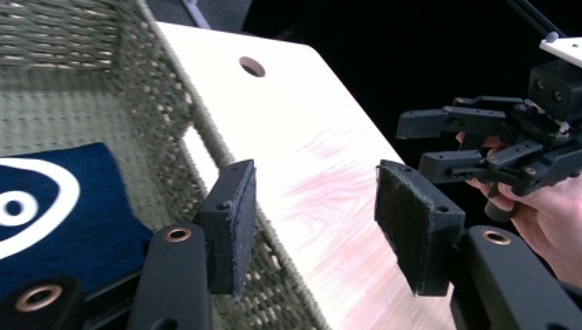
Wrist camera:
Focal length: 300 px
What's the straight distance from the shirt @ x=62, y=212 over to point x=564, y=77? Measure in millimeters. The vector from the shirt @ x=62, y=212 to point x=564, y=77 has a length of 359mm.
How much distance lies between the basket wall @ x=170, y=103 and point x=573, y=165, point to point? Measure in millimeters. The basket wall @ x=170, y=103 and point x=573, y=165 are 303mm apart.
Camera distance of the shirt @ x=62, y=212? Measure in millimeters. The depth of the shirt @ x=62, y=212 is 187mm.
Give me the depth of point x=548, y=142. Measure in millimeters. Seen from the camera, point x=548, y=142 lies at a depth of 217mm.
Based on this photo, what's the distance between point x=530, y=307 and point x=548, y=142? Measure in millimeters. From point x=530, y=307 to point x=548, y=142 it is 228mm.
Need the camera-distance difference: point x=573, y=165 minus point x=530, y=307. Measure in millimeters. Point x=573, y=165 is more remote from the camera than point x=530, y=307 by 164mm.
